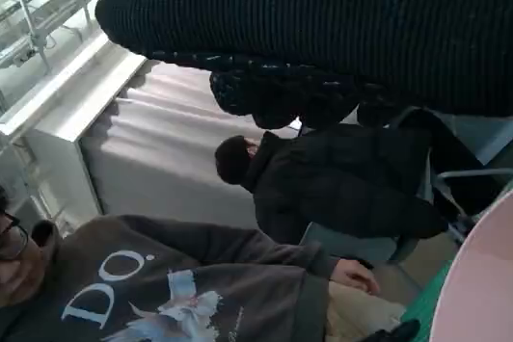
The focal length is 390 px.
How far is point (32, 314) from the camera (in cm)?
54.8
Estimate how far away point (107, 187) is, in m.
3.453
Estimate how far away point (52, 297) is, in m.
0.567
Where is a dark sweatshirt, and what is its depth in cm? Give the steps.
Position in the image: (151, 307)
Endpoints: (9, 307), (326, 307)
Size in the image = 326 - 9 = 317 px
Physical size ≈ 46.2 cm
Depth = focal length * physical size / size in the image = 390 * 46.2 / 317 = 56.8 cm
